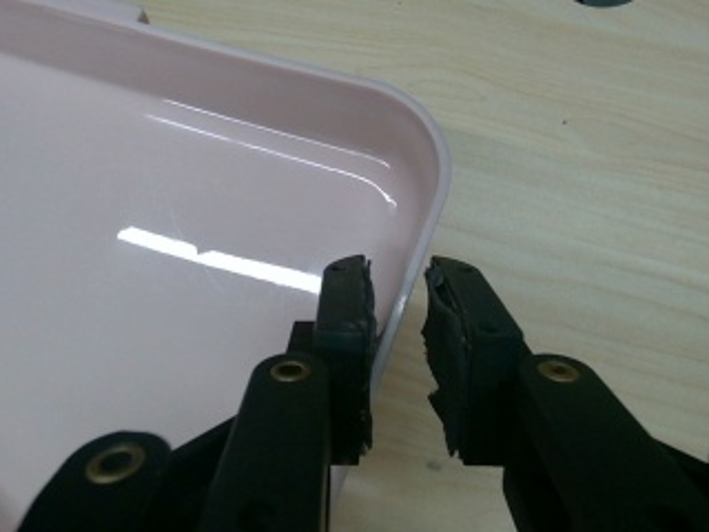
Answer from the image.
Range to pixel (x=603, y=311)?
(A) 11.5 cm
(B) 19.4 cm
(B)
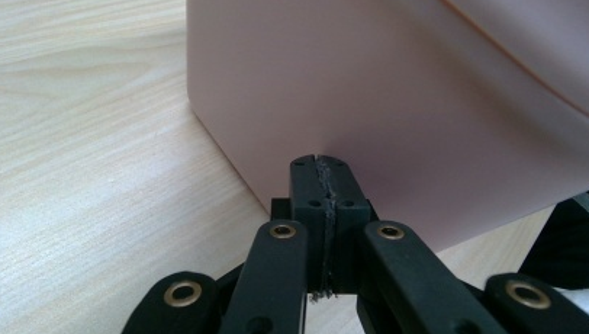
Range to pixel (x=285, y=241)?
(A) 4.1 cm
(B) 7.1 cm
(B)
